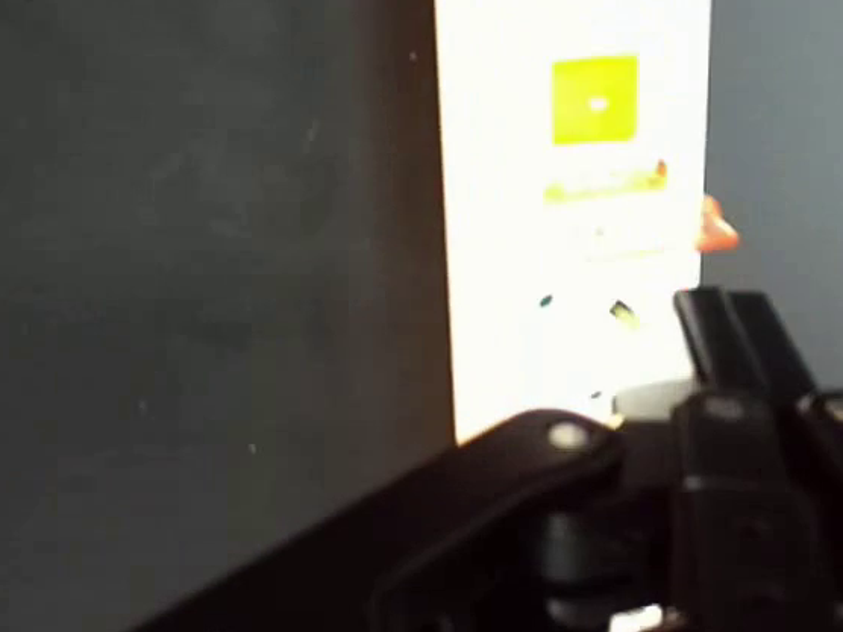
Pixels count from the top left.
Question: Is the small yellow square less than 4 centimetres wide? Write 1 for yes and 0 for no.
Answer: 1

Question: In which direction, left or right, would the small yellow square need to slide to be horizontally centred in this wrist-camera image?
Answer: Left

